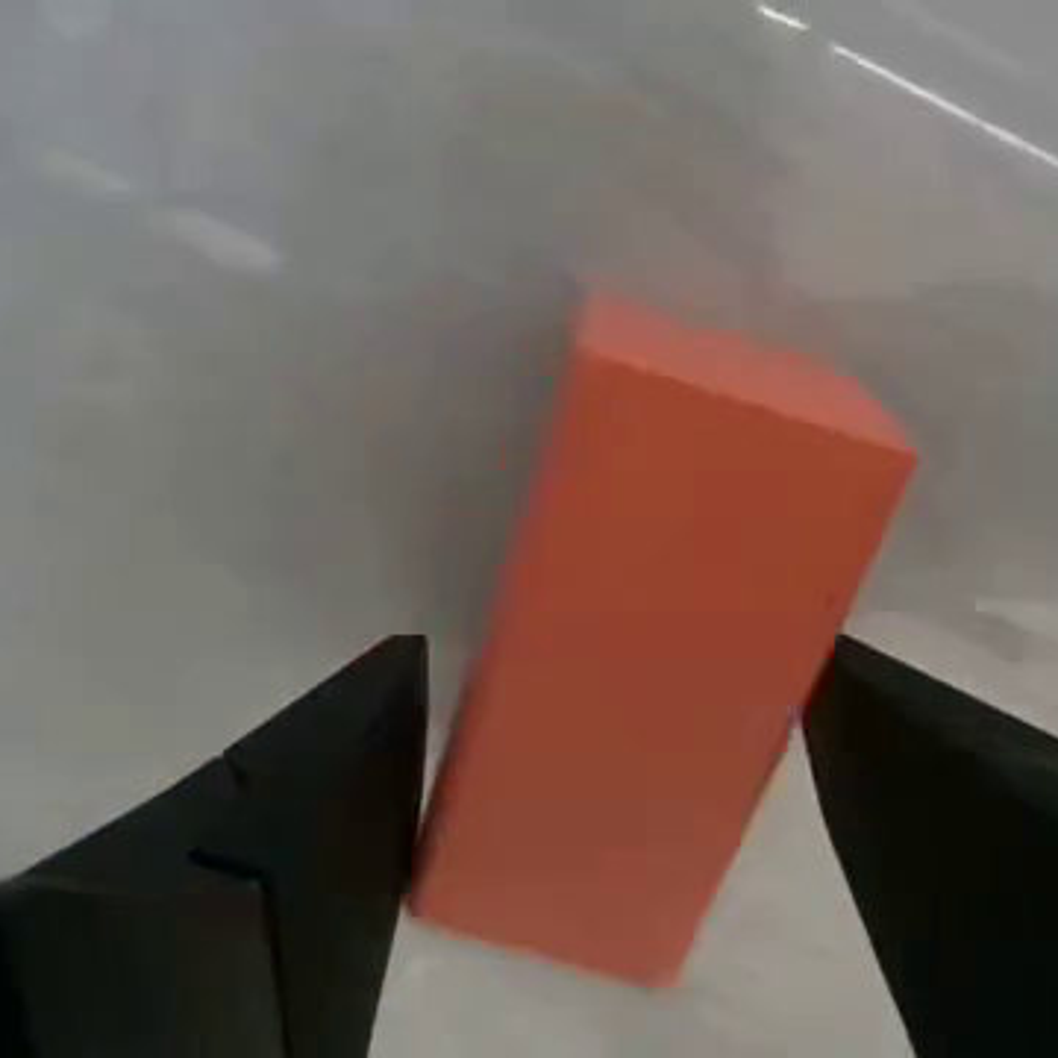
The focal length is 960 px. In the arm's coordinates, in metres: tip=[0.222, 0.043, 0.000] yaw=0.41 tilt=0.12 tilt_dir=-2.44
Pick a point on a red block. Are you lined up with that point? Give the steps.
Red block: at (665, 633)
Spot straight below the gripper: (639, 688)
Gap right in the picture ~ 0.002 m
Gap up in the picture ~ 0.019 m
Picture right, in the arm's axes = (cos(yaw), sin(yaw)) = (cos(0.41), sin(0.41)) = (0.917, 0.399)
Picture up, in the arm's axes = (-sin(yaw), cos(yaw)) = (-0.399, 0.917)
Move = gap right * picture right + gap up * picture up = 0.002 * (0.917, 0.399) + 0.019 * (-0.399, 0.917) = (-0.006, 0.018) m
Goal = tip + move = (0.222, 0.043) + (-0.006, 0.018) = (0.216, 0.061) m
Distance to move = sqrt((-0.006)**2 + 0.018**2) = 0.019 m
Lined up (within 0.02 m)? 0.019 < 0.02, so yes
